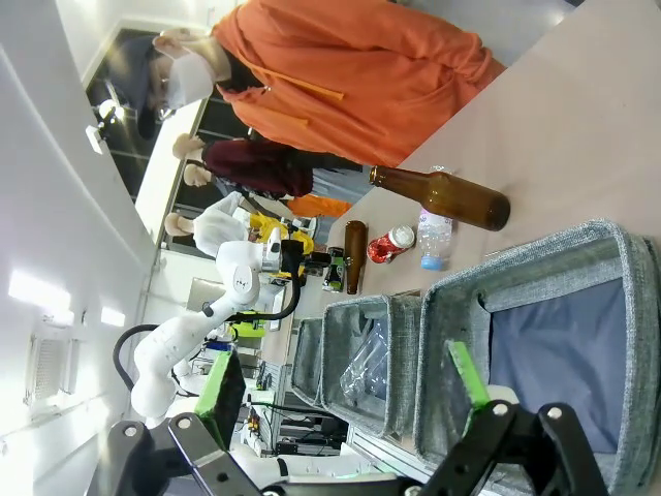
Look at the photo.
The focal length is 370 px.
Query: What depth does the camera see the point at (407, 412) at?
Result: ~0.504 m.
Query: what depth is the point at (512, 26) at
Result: ~1.358 m.
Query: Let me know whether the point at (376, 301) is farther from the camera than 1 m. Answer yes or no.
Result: No.
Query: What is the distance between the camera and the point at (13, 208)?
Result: ~1.693 m.
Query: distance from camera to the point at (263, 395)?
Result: ~2.366 m.
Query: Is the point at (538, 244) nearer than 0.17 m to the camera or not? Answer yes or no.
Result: No.
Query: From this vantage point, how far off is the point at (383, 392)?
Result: ~0.668 m.
